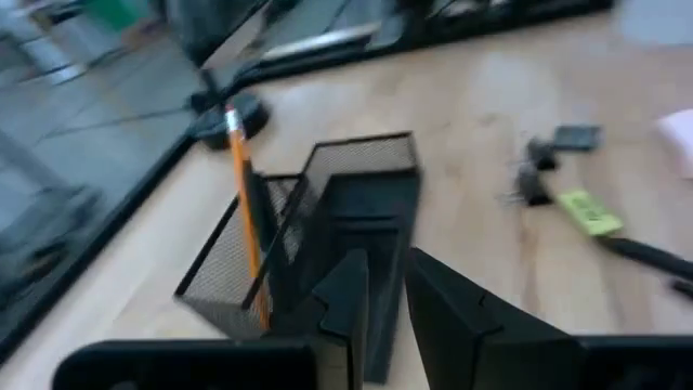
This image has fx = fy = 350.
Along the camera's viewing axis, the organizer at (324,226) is 12.2 inches out.
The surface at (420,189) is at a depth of 13.4 inches.
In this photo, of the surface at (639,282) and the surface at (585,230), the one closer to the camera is the surface at (639,282).
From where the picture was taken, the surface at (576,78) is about 14.9 inches away.
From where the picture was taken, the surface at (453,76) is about 18.4 inches away.
